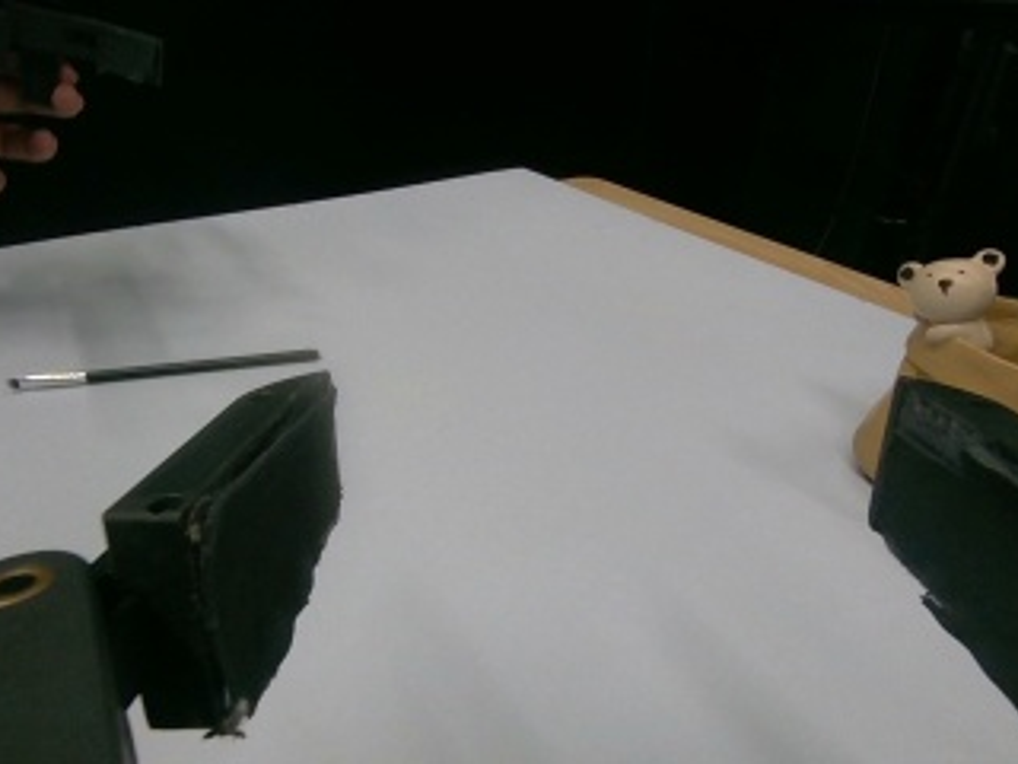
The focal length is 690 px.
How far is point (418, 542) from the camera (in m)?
0.266
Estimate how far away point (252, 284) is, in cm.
46.1
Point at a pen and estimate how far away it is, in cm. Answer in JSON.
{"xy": [39, 380], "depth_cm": 35.1}
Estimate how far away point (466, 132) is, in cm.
132.4
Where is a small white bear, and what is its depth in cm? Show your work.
Location: (946, 284)
Edge pixels: (942, 340), (952, 258)
Span in pixels = √((952 − 942)² + (340 − 258)²) = 83 px
Physical span ≈ 3.1 cm
Depth = focal length × physical span ÷ span in pixels = 690 × 3.1 ÷ 83 = 25.8 cm
